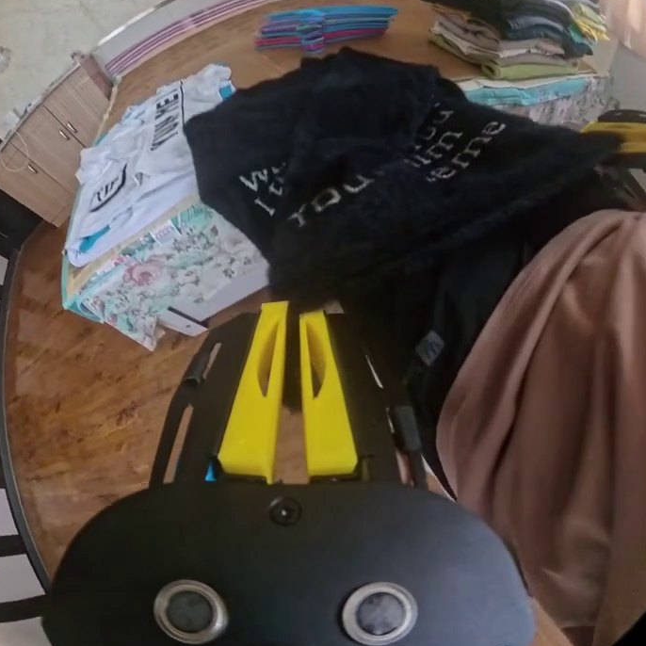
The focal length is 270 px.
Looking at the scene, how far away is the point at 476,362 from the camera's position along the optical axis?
0.183m

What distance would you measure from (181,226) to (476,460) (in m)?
0.592

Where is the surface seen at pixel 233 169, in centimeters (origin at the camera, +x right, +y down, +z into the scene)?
(-15.8, -27.6, 40.8)

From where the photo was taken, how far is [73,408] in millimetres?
1010

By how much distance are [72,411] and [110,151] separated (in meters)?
1.344

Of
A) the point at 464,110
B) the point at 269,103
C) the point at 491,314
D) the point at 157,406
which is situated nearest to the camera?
the point at 491,314

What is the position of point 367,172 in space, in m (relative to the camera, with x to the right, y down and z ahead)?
(0.059, -0.183, 0.293)

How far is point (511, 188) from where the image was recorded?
0.228 metres

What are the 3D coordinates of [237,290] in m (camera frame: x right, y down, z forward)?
(-0.281, -0.106, 0.842)

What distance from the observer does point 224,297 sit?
844 millimetres

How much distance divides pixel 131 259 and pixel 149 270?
56 millimetres

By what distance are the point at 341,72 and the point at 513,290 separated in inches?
22.34

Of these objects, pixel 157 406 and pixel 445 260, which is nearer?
pixel 445 260

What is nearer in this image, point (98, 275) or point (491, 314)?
point (491, 314)

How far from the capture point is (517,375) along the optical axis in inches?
6.20

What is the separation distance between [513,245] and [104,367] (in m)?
1.552

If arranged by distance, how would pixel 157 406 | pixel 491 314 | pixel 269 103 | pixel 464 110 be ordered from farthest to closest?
pixel 157 406
pixel 269 103
pixel 464 110
pixel 491 314

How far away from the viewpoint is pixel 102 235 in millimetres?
456

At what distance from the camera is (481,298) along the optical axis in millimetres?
200

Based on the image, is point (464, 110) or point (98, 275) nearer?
point (464, 110)

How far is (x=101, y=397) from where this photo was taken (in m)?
1.006

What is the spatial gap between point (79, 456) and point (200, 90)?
176.2 cm

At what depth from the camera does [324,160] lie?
0.314 metres
